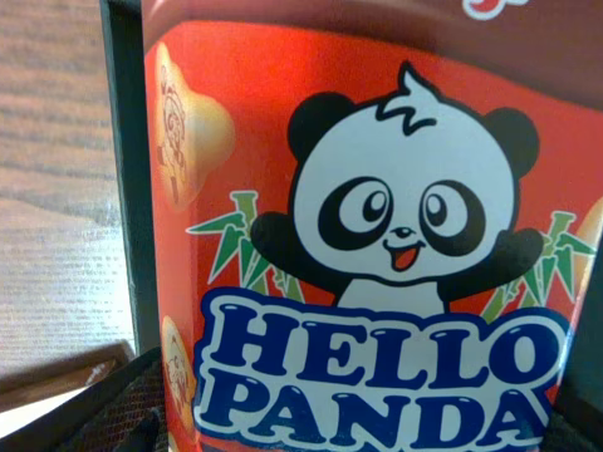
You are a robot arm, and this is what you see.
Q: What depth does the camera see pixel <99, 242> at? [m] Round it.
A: That's 0.21m.
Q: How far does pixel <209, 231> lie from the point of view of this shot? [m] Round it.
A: About 0.06m.
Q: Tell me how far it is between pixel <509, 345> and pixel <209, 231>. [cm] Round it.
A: The distance is about 5cm.
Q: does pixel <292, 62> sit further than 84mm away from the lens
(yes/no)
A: no
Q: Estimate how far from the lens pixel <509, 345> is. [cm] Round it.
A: Somewhere near 6cm.
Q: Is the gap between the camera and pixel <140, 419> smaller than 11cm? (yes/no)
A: yes
